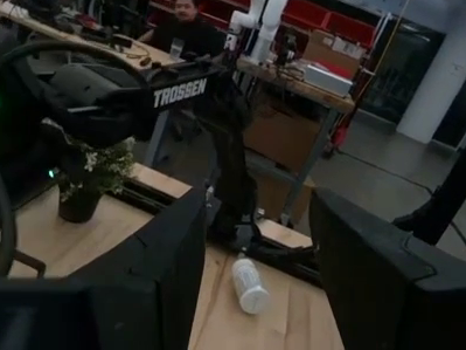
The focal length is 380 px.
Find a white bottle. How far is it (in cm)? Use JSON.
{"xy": [254, 296], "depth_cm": 64.3}
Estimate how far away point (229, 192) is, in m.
0.755
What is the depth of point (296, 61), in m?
2.702
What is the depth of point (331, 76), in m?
2.385
